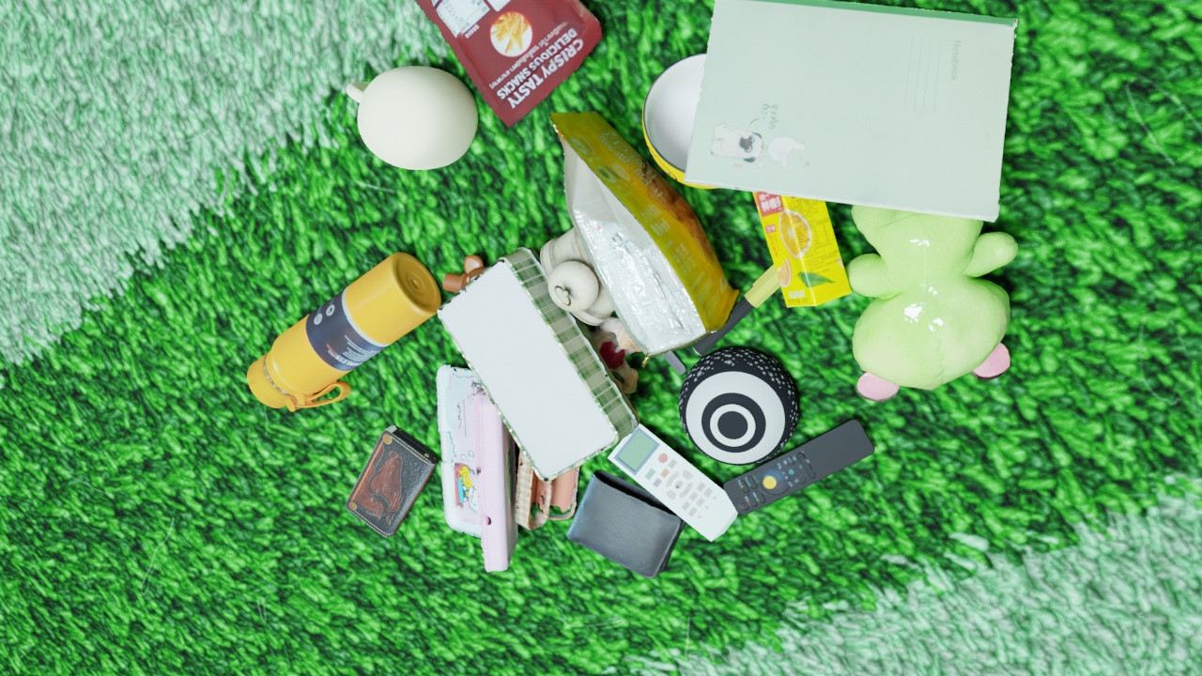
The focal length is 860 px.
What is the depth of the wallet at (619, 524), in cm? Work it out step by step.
Edges: (581, 500), (674, 546)
True size across the line of sight ≈ 11.3 cm
Size in the image = sqrt((674 - 581)^2 + (546 - 500)^2) = 104 px
Depth = focal length * true size / size in the image = 860 * 11.3 / 104 = 93.4 cm
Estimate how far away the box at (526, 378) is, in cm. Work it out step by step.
Edges: (480, 274), (593, 456)
True size across the line of sight ≈ 20.4 cm
Size in the image = sqrt((593 - 480)^2 + (456 - 274)^2) = 214 px
Depth = focal length * true size / size in the image = 860 * 20.4 / 214 = 82.0 cm
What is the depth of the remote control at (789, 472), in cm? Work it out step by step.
Edges: (732, 502), (867, 434)
True size across the line of sight ≈ 15.1 cm
Size in the image = sqrt((867 - 732)^2 + (502 - 434)^2) = 151 px
Depth = focal length * true size / size in the image = 860 * 15.1 / 151 = 86.0 cm
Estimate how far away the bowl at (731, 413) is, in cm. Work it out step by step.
Edges: (679, 405), (799, 405)
True size across the line of sight ≈ 11.8 cm
Size in the image = 799 - 679 = 120 px
Depth = focal length * true size / size in the image = 860 * 11.8 / 120 = 84.6 cm
